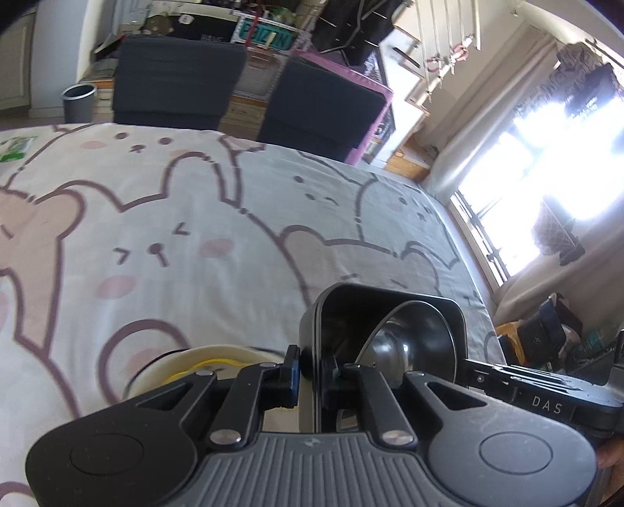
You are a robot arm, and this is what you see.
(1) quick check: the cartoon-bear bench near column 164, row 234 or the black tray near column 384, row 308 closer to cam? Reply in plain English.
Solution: The nearer one is the black tray.
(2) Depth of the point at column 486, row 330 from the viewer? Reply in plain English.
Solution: Roughly 54.7 centimeters.
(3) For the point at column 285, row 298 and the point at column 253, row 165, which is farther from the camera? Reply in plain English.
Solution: The point at column 253, row 165, it's more distant.
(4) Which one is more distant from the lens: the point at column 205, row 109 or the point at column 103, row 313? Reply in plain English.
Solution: I think the point at column 205, row 109.
